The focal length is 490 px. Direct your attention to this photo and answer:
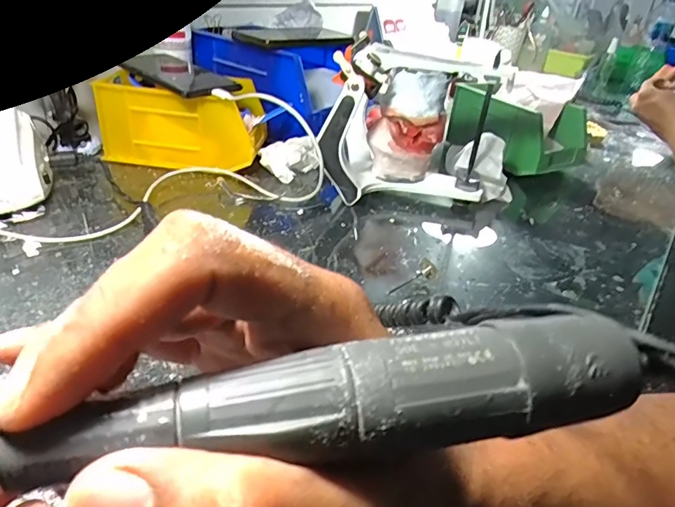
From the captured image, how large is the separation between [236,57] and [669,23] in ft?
3.90

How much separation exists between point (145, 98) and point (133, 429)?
491mm

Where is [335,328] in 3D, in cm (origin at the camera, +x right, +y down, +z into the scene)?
(-0.1, 1.9, 12.2)

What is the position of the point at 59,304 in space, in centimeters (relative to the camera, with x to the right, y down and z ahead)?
(-19.6, 3.6, 34.3)

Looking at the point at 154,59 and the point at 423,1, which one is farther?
the point at 423,1

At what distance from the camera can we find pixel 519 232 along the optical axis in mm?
519

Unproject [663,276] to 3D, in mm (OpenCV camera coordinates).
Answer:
(303, 22, 455)

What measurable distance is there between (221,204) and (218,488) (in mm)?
434

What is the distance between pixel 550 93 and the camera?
0.69 metres

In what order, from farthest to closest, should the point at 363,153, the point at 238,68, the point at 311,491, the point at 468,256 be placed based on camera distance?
1. the point at 238,68
2. the point at 363,153
3. the point at 468,256
4. the point at 311,491

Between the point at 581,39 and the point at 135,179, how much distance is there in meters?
1.42

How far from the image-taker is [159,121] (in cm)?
52.7

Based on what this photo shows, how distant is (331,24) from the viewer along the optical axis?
3.251 ft

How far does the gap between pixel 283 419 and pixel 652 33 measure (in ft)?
5.31

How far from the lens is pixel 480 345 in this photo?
4.51 inches

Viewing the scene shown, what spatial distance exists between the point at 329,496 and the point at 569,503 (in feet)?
0.38

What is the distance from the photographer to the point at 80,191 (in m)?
0.49

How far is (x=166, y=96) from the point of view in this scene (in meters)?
0.51

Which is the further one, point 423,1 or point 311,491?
point 423,1

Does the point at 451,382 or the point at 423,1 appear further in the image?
the point at 423,1

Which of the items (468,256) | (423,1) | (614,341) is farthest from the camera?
(423,1)

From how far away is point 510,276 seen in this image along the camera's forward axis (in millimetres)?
433

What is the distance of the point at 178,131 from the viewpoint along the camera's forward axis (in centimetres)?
53.0
